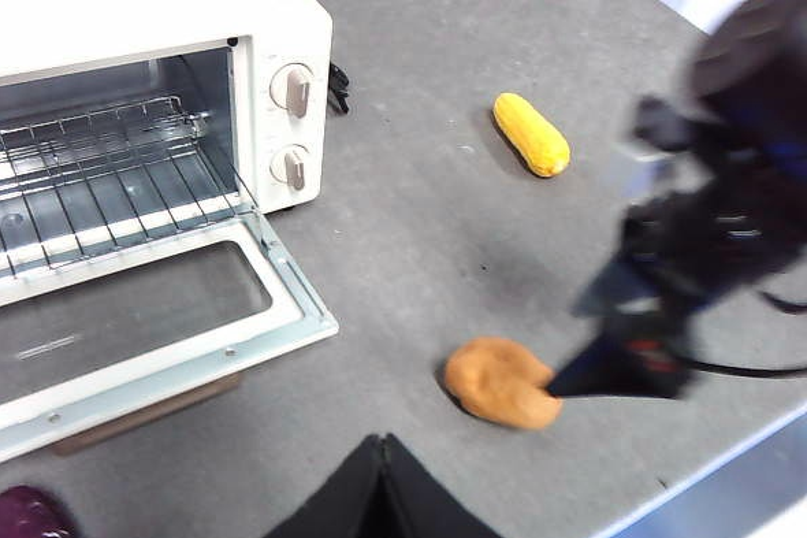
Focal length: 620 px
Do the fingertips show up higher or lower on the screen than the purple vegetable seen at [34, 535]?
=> Higher
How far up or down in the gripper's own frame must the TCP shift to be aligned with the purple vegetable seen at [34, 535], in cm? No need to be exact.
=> 18 centimetres down
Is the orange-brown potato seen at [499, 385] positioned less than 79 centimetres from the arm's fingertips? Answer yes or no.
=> Yes
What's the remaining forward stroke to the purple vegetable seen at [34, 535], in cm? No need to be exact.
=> 20 centimetres
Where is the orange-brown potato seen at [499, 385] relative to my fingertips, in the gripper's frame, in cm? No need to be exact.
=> 9 centimetres right, 13 centimetres down, 32 centimetres forward
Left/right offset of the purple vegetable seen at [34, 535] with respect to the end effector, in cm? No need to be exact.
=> 21 centimetres left
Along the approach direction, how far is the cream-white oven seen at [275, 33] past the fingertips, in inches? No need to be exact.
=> 15 inches
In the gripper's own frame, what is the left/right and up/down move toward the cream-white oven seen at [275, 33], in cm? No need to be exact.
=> 7 centimetres left, 11 centimetres up
